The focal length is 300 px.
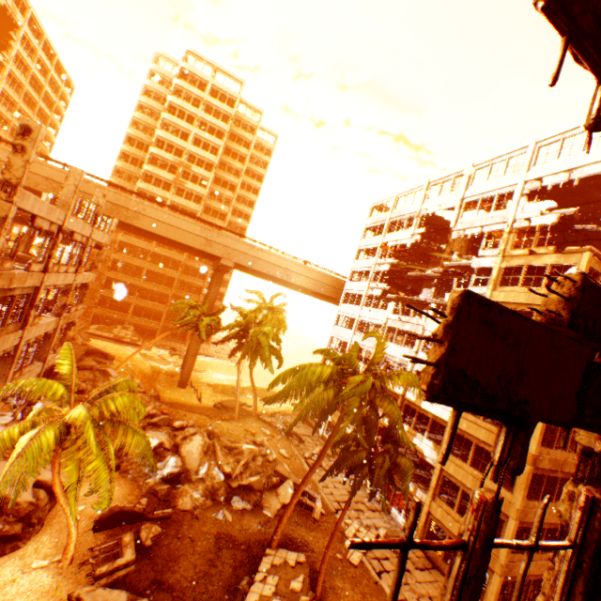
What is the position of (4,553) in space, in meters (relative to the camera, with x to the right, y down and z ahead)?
(-11.39, 9.73, 11.55)

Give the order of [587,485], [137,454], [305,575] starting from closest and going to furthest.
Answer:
1. [587,485]
2. [137,454]
3. [305,575]

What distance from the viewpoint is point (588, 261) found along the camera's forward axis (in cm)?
1683

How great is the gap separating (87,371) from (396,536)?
28.8 meters

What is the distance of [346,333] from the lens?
1425 inches

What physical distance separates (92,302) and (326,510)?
49.6 metres

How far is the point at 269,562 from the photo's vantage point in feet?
49.2

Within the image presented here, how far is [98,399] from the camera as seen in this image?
10703 mm

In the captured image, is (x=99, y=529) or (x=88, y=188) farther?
(x=88, y=188)

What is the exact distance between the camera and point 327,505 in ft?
71.6

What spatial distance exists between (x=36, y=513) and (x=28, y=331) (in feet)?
27.2

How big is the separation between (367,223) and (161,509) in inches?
1406

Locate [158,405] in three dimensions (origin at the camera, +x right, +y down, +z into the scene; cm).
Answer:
(-1232, 907, 2603)

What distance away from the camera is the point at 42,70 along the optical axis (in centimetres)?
5056

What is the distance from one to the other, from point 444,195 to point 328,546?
28743mm

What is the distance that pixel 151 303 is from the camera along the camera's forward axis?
164ft

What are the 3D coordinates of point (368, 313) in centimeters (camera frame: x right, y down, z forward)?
(757, 141, 3341)

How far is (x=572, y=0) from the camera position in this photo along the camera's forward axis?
6.74ft

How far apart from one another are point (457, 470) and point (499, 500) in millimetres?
21651

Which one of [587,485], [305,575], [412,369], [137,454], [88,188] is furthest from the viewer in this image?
[88,188]

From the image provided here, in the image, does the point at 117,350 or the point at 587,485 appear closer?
the point at 587,485

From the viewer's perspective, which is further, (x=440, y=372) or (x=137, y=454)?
(x=137, y=454)

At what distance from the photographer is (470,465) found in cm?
1916
